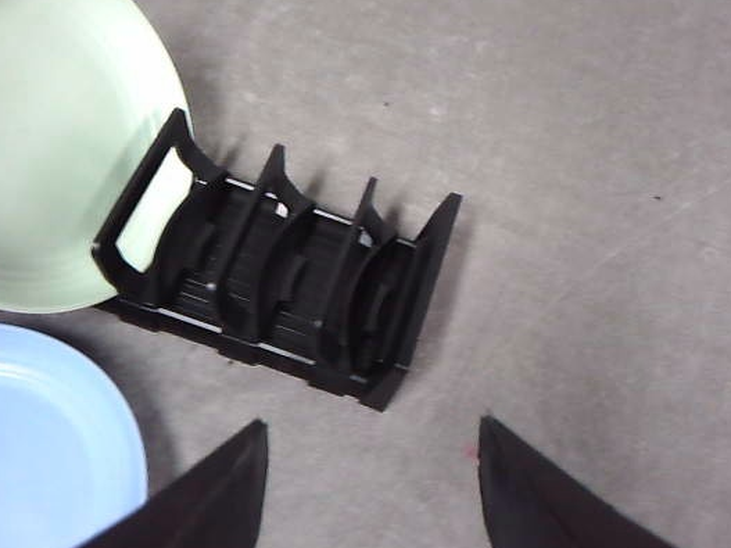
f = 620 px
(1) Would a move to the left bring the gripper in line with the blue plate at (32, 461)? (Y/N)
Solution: Y.
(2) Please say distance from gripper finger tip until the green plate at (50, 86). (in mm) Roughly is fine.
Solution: 337 mm.
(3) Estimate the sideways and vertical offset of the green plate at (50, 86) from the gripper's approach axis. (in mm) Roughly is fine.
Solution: Left by 185 mm and up by 50 mm.
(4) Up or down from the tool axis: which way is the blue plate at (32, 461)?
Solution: Down.
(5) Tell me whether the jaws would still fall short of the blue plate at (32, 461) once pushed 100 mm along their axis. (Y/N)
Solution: Y.
